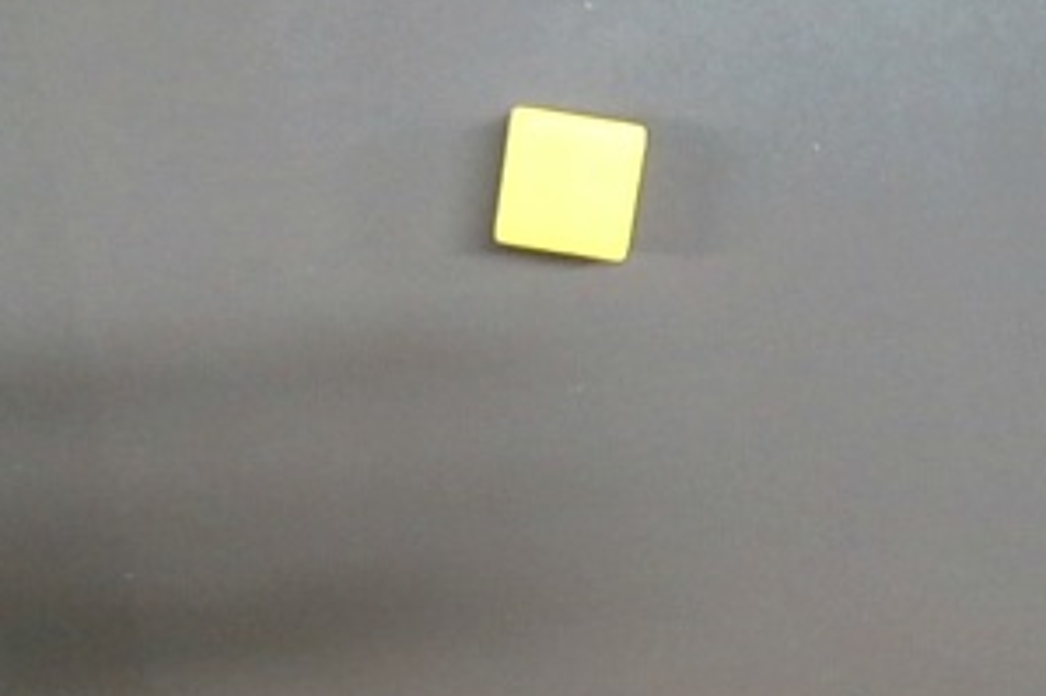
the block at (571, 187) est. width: 6 centimeters
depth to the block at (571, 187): 51 centimeters
